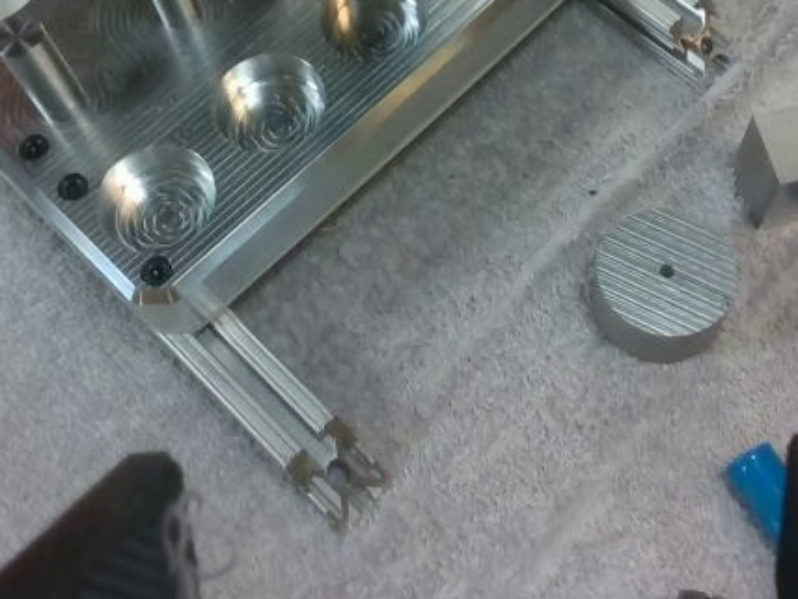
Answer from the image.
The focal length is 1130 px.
Would the ridged metal disc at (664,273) be too wide to fit between fingers spread 0.89 inches apart? (yes/no) -> yes
Which way should someone move the ridged metal disc so it appears centred left-to-right in the photo, with the camera unchanged? -> left
